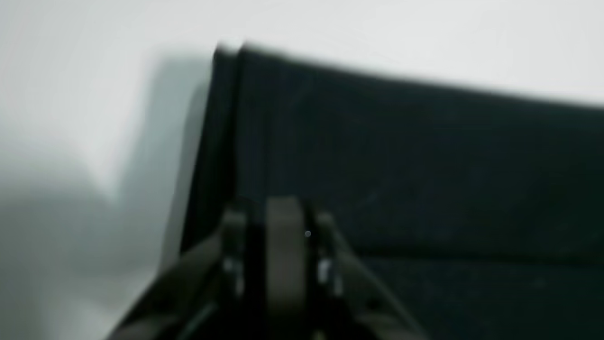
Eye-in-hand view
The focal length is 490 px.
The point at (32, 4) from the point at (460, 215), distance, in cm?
21.3
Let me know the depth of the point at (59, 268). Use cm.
20.3
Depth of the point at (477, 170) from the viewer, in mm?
200
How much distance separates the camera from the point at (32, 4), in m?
0.231
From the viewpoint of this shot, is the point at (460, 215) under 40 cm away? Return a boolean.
true
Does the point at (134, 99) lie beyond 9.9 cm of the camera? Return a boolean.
true
